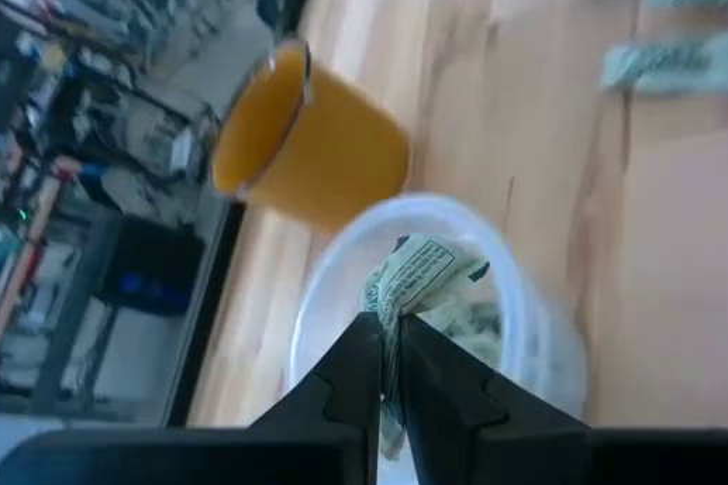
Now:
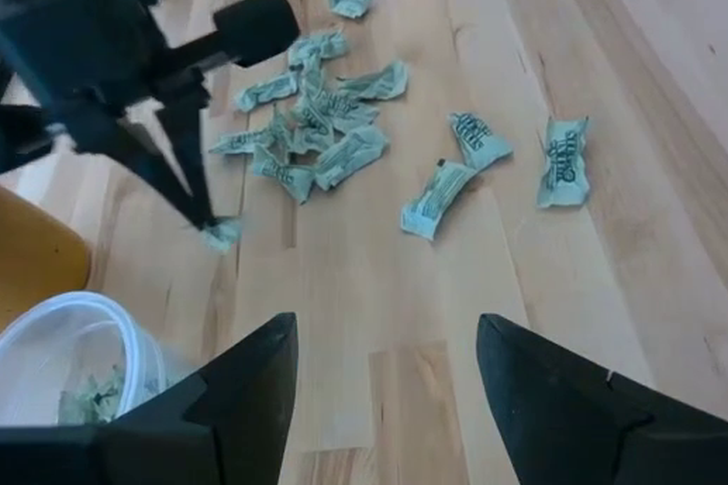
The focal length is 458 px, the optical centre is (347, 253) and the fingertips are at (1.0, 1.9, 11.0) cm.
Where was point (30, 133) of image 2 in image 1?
out of view
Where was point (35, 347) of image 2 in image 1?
[374, 251]
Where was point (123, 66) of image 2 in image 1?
out of view
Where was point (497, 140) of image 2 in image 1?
out of view
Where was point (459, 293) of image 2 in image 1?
out of view
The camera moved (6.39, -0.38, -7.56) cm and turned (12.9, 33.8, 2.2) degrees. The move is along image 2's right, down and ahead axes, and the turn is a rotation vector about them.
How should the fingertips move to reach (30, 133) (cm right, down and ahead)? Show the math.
Match in image 1: out of view, so can't triangulate
Depth by eye ~ 22.9 cm
Right of the camera ~ -16.1 cm
Down from the camera ~ -6.1 cm
Offset = (right, down, depth) - fingertips = (-16.1, -6.1, 22.9) - (1.0, 1.9, 11.0) = (-17.1, -8.0, 11.9) cm
Between the fingers? no
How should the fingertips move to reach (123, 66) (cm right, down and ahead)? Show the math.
Match in image 1: out of view, so can't triangulate
Depth by eye ~ 18.4 cm
Right of the camera = (x - centre x) * depth / focal length = (123 - 347) * 18.4 / 458 = -9.0 cm
Down from the camera = (y - centre y) * depth / focal length = (66 - 253) * 18.4 / 458 = -7.5 cm
Offset = (right, down, depth) - fingertips = (-9.0, -7.5, 18.4) - (1.0, 1.9, 11.0) = (-10.0, -9.4, 7.4) cm
Between the fingers? no
